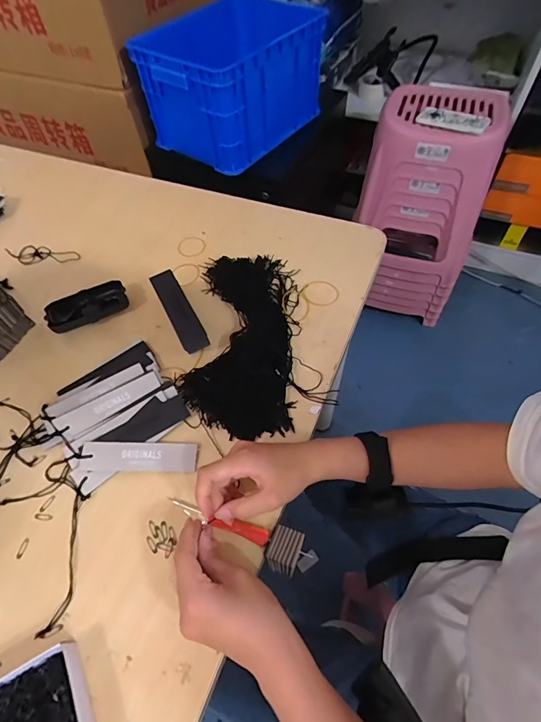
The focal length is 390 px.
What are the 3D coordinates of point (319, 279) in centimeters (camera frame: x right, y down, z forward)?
(7.3, -12.1, 57.4)

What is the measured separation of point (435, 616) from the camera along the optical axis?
1.399ft

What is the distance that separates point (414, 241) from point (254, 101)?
2.638ft

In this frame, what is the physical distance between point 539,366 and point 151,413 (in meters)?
1.275

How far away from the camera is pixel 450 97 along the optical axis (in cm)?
99.9

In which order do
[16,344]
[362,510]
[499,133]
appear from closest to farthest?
[362,510], [16,344], [499,133]

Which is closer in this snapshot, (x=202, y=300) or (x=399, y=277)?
(x=202, y=300)

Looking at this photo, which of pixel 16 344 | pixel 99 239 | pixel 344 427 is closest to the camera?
pixel 16 344

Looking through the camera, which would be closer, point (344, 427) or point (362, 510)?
point (362, 510)

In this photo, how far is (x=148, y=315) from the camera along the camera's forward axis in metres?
0.558

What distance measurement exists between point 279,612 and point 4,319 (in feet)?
1.572

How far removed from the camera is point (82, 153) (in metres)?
1.136

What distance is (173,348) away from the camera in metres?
0.523

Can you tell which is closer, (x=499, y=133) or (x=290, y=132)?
(x=499, y=133)

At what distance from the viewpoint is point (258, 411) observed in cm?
45.4

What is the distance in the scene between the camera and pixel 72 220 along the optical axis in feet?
2.262

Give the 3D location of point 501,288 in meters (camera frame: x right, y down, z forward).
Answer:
(0.848, -0.267, 1.414)

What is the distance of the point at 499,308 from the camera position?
137.2 centimetres

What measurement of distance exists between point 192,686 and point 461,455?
326 mm

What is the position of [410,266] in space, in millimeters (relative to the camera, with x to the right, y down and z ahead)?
(429, -289, 1183)

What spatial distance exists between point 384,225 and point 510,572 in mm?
978

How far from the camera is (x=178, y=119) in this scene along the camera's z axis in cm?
90.6

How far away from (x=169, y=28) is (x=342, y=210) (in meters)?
0.883
